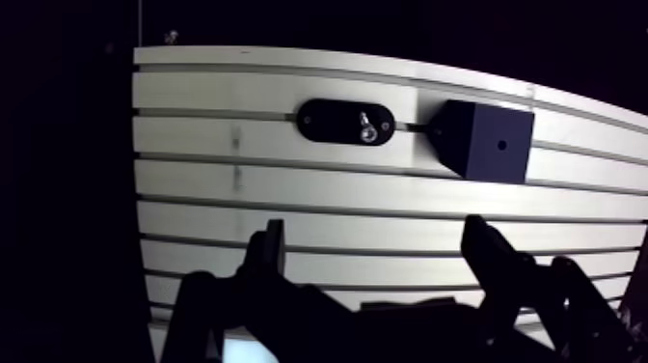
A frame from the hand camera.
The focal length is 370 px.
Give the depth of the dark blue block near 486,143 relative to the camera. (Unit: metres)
0.329 metres
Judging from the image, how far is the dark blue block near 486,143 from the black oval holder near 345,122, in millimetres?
146 millimetres
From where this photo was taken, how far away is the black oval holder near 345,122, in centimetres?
38.0 centimetres
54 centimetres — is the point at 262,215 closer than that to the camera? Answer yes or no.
Yes
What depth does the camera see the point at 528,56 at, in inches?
14.9 inches
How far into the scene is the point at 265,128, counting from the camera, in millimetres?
391 millimetres
